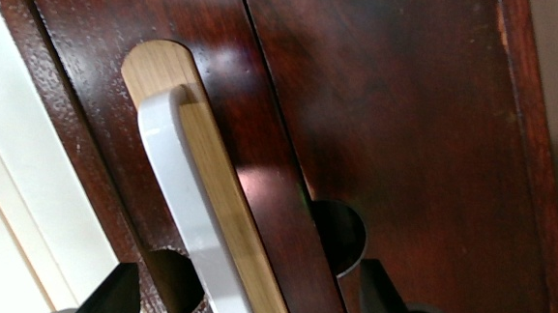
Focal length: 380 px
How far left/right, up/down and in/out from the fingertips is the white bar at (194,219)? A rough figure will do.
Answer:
The fingertips will meet the white bar at (194,219) after a gripper-frame move of 2 cm left, 2 cm up and 2 cm back.
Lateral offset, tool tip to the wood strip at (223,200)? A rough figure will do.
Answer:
Measured left/right from the fingertips, the wood strip at (223,200) sits 1 cm left.
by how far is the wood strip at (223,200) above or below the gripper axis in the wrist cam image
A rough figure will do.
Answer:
The gripper's vertical error to the wood strip at (223,200), expressed in its own frame, is 2 cm up.
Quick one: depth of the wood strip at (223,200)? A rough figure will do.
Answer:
The wood strip at (223,200) sits 16 cm from the camera.
